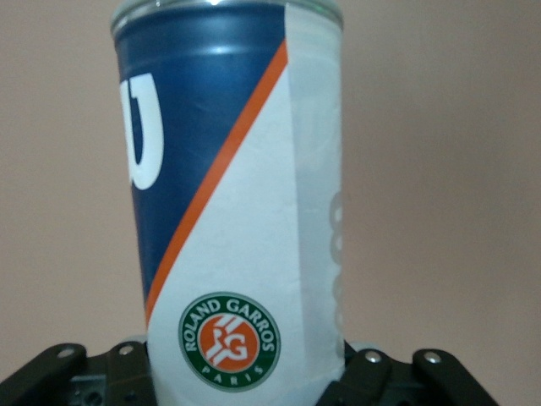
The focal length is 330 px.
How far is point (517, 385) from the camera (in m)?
0.26
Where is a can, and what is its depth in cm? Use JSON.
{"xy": [230, 82], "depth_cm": 7.8}
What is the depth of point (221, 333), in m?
0.09
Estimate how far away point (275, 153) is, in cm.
8.2
